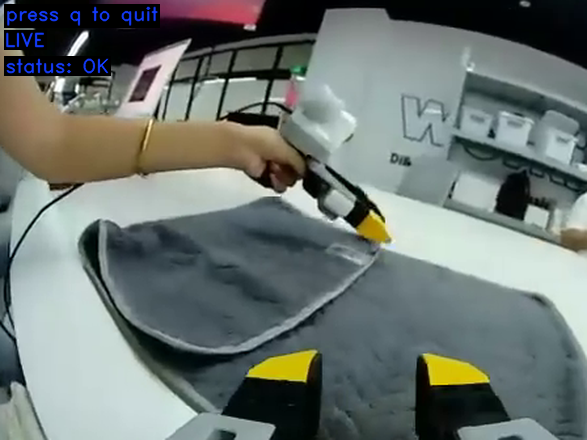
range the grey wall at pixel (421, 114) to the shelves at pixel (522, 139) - 116.4 centimetres.
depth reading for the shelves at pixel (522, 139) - 149.4 centimetres.
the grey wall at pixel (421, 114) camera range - 248.2 centimetres.
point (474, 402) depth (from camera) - 5.7 centimetres.
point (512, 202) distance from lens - 183.1 centimetres.
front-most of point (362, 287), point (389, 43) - Point (362, 287).
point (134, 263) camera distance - 21.4 centimetres.
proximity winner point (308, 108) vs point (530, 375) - Point (530, 375).
